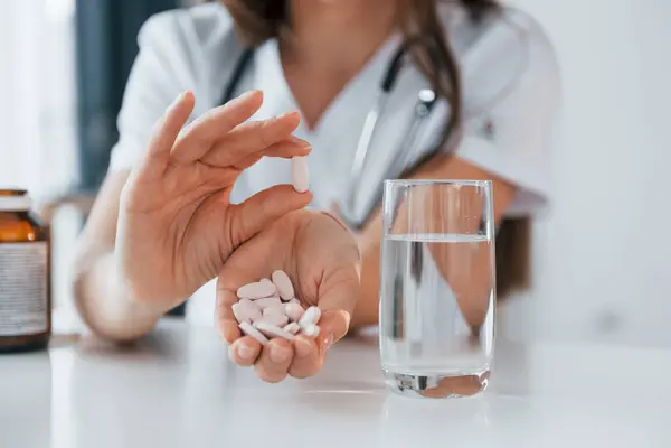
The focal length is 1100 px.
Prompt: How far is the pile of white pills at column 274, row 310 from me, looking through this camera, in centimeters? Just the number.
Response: 73.6

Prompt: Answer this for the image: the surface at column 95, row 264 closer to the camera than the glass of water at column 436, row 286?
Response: No.

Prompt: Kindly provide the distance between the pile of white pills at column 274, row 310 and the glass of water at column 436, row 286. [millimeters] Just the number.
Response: 109

